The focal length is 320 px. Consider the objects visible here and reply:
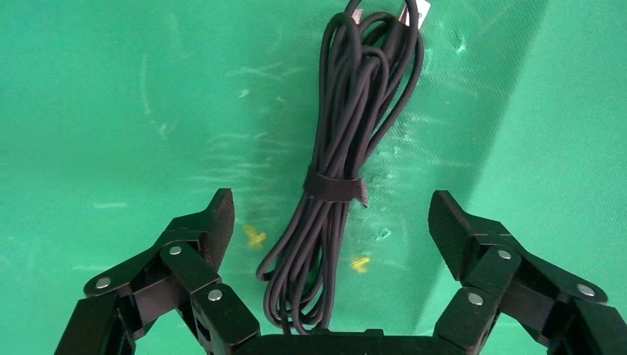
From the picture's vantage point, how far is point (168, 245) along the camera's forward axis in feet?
0.358

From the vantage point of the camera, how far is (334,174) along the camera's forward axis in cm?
14.1

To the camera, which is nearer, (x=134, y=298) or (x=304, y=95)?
(x=134, y=298)

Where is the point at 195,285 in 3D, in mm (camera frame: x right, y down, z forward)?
(-34, 29, 91)

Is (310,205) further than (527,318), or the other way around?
(310,205)

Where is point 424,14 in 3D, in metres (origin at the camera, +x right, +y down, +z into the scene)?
(0.049, -0.074, 0.141)

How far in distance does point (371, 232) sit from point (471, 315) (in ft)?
0.314

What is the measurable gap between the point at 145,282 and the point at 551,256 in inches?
8.05

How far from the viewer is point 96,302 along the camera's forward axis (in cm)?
8.6

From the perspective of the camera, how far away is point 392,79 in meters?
0.138

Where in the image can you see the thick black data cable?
[347,159]

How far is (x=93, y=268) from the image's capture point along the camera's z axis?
0.572ft

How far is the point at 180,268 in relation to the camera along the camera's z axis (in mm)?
97

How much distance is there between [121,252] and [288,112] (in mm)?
117

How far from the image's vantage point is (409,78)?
0.477 feet

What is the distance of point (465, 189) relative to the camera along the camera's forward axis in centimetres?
16.8
